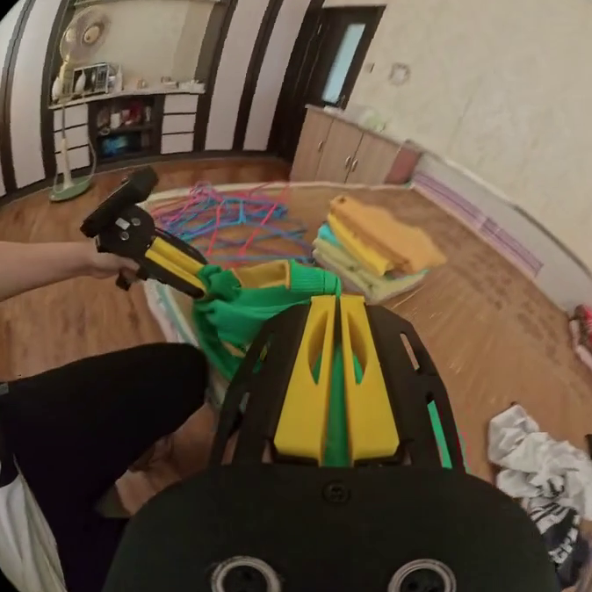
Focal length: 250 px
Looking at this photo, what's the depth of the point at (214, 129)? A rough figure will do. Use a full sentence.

The point at (214, 129) sits 2.3 m from the camera.

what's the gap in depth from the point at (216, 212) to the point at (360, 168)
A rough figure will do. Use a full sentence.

Compared with the point at (216, 212), the point at (360, 168) is farther from the lens by 1.0 m.

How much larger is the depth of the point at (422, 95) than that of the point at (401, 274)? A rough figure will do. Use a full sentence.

Compared with the point at (401, 274), the point at (422, 95) is farther from the lens by 0.9 m.

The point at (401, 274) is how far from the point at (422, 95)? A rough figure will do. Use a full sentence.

The distance from the point at (422, 95) to the point at (401, 274) is 1.9 m.

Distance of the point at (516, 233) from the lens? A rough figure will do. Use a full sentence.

Looking through the camera, the point at (516, 233) is about 1.2 m away.

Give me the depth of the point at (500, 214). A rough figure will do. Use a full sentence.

The estimated depth of the point at (500, 214) from the camera is 1.3 m.

